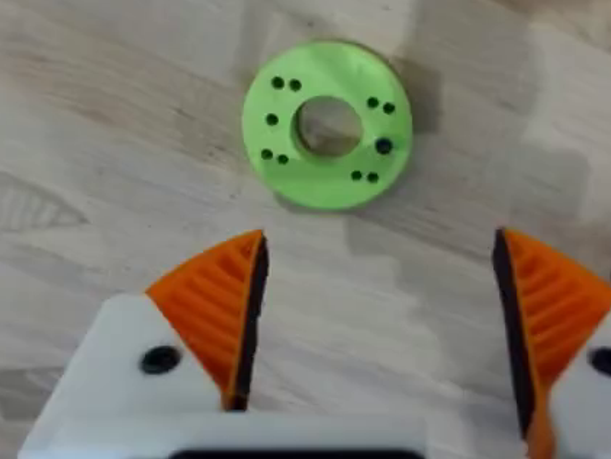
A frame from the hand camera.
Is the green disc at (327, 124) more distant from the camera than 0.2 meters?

Yes.

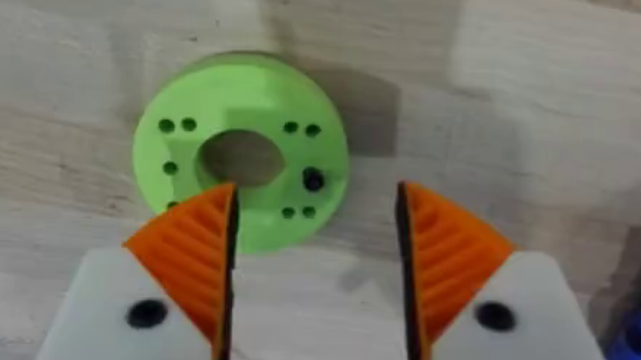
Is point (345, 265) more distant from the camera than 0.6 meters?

No.

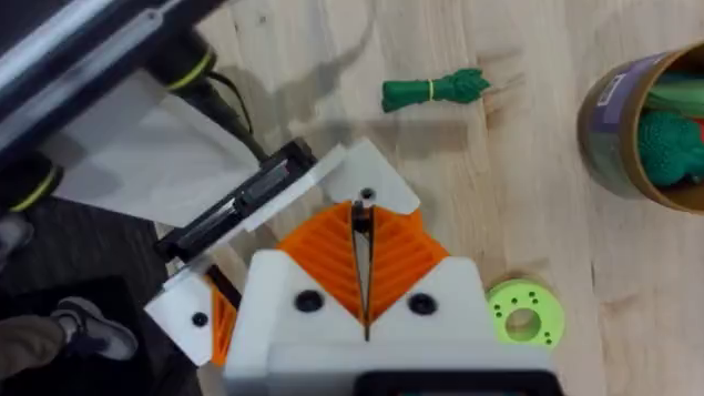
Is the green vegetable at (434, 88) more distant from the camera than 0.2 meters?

Yes.

